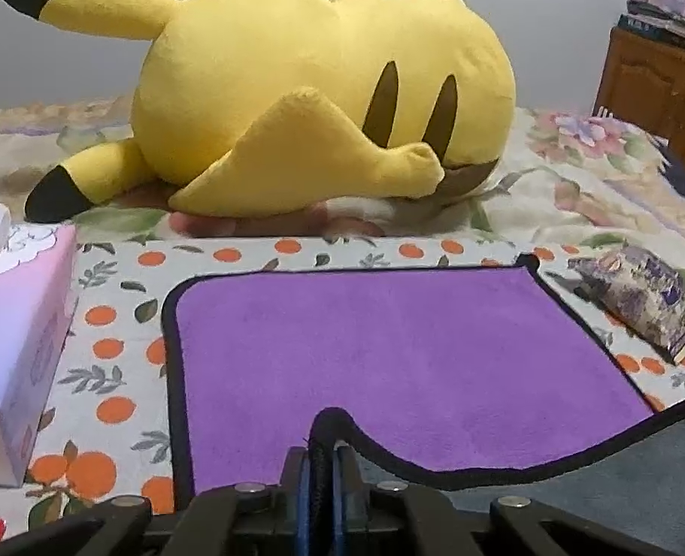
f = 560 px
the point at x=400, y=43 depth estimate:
51.0cm
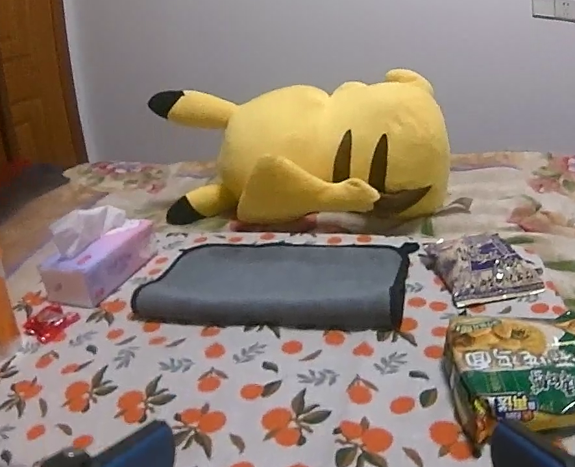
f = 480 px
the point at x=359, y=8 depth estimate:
165.2cm
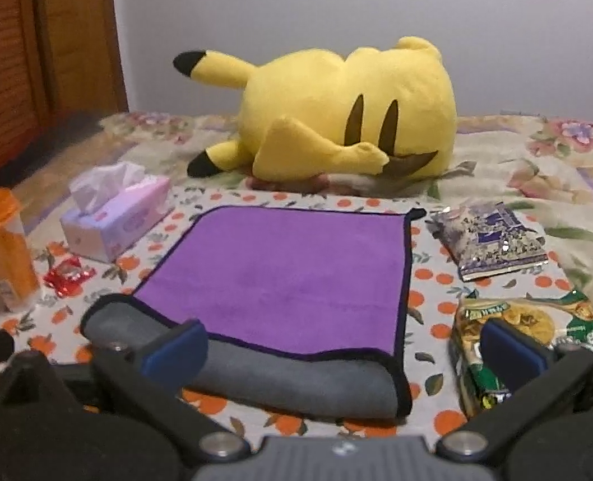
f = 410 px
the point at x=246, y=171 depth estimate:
79.4cm
